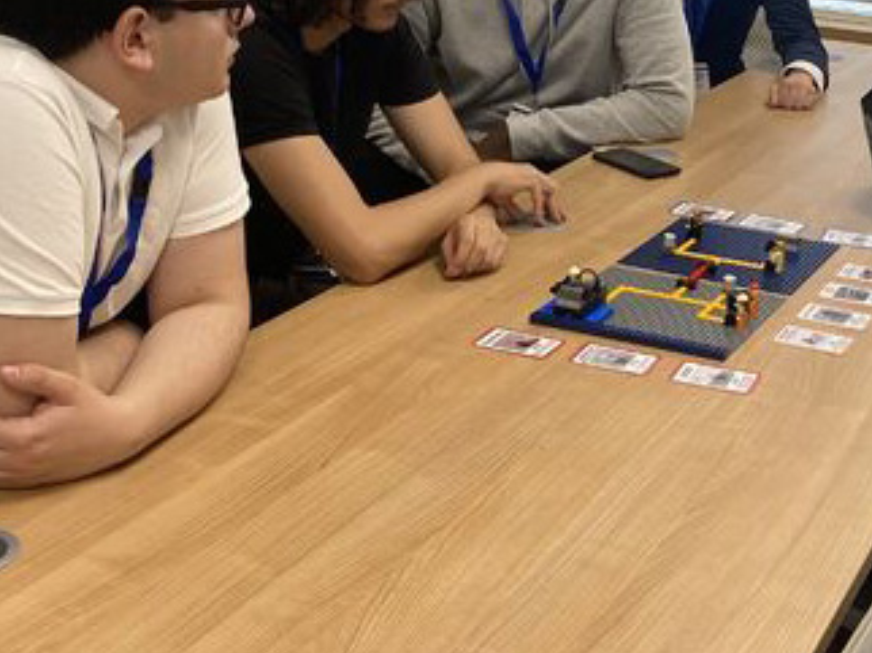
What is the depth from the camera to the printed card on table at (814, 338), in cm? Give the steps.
Edge pixels: (776, 332), (849, 347)
Physical size across the view ≈ 9.6 cm
Size in the image = √((849 − 776)² + (347 − 332)²) = 75 px
Focal length ≈ 1690 px
Depth = focal length × physical size / size in the image = 1690 × 9.6 / 75 = 216.3 cm
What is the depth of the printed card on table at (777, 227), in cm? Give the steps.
Edge pixels: (741, 219), (803, 232)
Physical size across the view ≈ 10.1 cm
Size in the image = √((803 − 741)² + (232 − 219)²) = 63 px
Depth = focal length × physical size / size in the image = 1690 × 10.1 / 63 = 270.9 cm
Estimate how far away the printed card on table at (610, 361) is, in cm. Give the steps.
Edge pixels: (576, 352), (653, 367)
Physical size across the view ≈ 9.5 cm
Size in the image = √((653 − 576)² + (367 − 352)²) = 78 px
Depth = focal length × physical size / size in the image = 1690 × 9.5 / 78 = 205.8 cm
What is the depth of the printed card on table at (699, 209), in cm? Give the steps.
Edge pixels: (672, 208), (735, 214)
Physical size across the view ≈ 10.3 cm
Size in the image = √((735 − 672)² + (214 − 208)²) = 63 px
Depth = focal length × physical size / size in the image = 1690 × 10.3 / 63 = 276.3 cm
